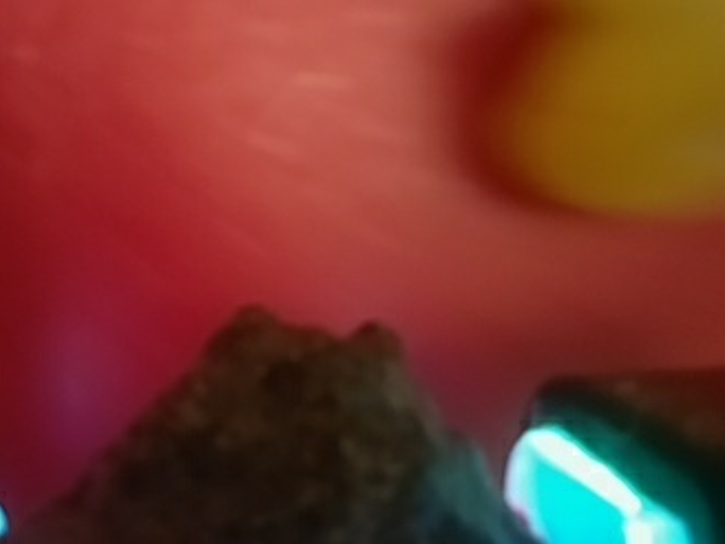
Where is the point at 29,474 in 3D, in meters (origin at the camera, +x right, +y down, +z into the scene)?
(-0.041, 0.026, 0.087)

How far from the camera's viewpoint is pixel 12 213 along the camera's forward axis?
0.268 ft

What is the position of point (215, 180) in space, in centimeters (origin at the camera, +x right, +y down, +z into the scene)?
(-1.8, -1.1, 8.7)

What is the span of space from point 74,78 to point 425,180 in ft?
0.15

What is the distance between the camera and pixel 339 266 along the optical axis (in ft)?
0.30

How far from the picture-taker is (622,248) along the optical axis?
0.330 ft

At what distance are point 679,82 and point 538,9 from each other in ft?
0.06

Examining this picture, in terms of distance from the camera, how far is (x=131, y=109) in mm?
83

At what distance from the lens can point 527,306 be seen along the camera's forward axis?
9.9 centimetres

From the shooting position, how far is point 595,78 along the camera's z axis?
0.09 meters

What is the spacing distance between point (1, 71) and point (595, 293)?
80 mm

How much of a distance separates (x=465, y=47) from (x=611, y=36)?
0.67 inches

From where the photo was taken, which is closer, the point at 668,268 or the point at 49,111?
the point at 49,111

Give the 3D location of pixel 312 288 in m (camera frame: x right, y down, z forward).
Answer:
(-0.006, 0.002, 0.092)

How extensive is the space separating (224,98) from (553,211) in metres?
0.04

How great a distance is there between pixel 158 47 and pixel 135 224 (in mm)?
21

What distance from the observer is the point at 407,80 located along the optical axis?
0.297 ft

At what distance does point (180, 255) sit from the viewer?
8.7 centimetres

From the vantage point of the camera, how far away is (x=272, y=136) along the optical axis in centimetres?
8.8
